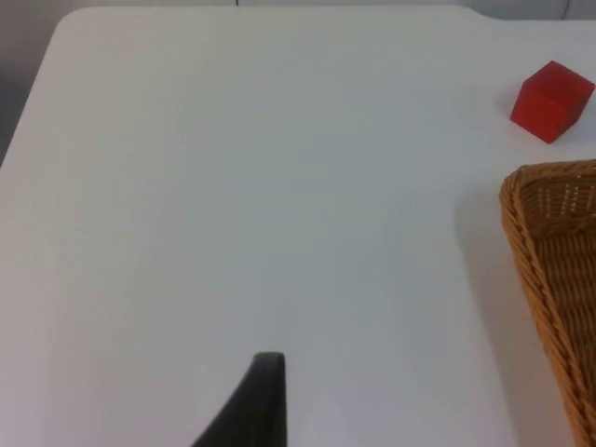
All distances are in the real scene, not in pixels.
The direct distance between the spot at column 318, row 64 and the spot at column 535, row 128 works out to 0.24 m.
The straight-line distance between the spot at column 101, row 359 and the spot at column 434, row 308 is 0.27 m.
The distance separating the spot at column 223, row 176 and the spot at column 144, row 151 is roughly 0.09 m.
When the spot at column 318, row 64 and the spot at column 254, row 353 are compared by camera distance, the farther is the spot at column 318, row 64.
The spot at column 144, row 151 has a depth from the camera of 0.57 m.
The spot at column 223, row 176 has a depth from the camera of 0.55 m.
